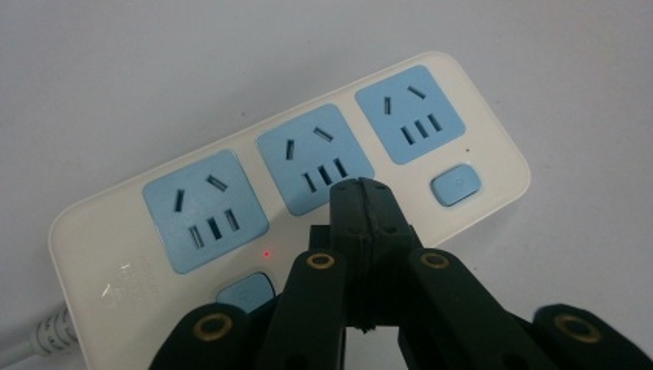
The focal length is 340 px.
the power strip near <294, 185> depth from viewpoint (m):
0.12
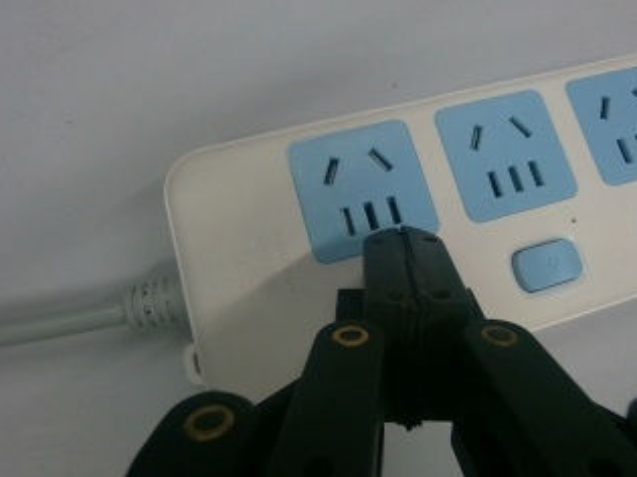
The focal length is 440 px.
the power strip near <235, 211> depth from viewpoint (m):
0.12
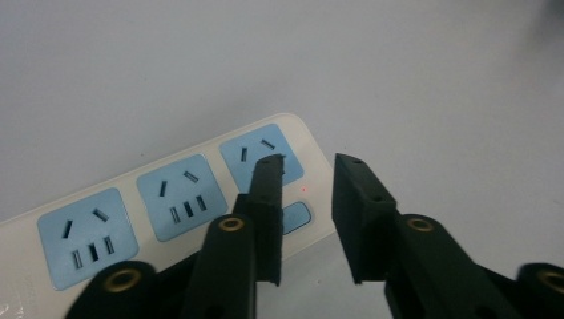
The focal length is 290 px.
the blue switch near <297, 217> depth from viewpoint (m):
0.14
